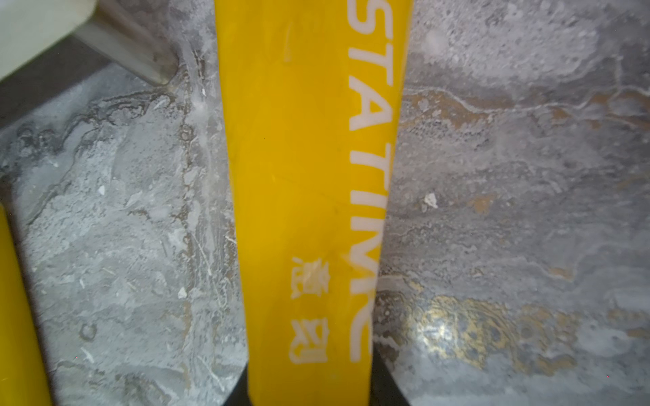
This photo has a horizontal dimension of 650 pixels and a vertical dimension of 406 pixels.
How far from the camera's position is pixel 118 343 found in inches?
5.52

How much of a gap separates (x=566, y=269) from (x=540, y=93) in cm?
7.2

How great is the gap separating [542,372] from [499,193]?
0.071m

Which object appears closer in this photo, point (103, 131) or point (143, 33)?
point (143, 33)

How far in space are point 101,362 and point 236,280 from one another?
106 millimetres

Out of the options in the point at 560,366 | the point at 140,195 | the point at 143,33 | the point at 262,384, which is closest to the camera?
the point at 262,384

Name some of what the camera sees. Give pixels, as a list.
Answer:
- lone yellow bag (306, 176)

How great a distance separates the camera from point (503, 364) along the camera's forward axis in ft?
0.319

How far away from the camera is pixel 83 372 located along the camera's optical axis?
0.474 feet

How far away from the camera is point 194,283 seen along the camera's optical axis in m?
0.131

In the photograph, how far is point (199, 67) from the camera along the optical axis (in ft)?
0.453

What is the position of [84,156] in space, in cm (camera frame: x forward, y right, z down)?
(15.5, -15.4, -2.8)

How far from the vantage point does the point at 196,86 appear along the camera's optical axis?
5.43 inches

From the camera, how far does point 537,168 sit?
0.099 m

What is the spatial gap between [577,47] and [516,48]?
2.3 cm

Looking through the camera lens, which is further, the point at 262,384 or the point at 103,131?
the point at 103,131

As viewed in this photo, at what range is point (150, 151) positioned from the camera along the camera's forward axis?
14.3 centimetres

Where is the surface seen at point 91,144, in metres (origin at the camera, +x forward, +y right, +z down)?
(0.154, -0.148, -0.035)
